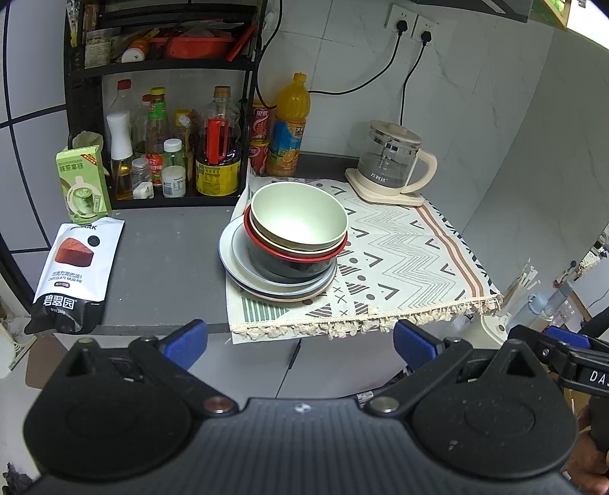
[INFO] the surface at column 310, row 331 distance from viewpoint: 45 cm
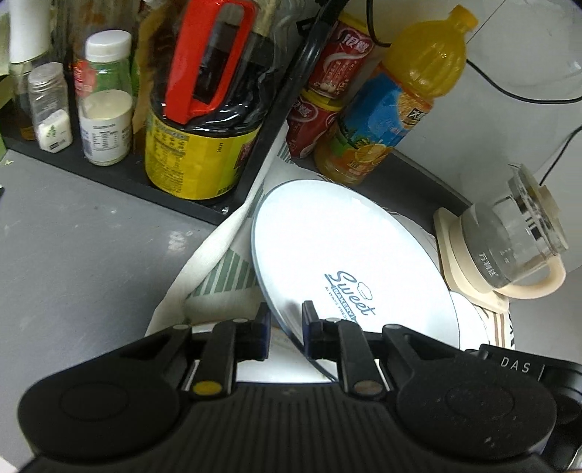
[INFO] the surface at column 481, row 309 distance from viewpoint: 39 cm
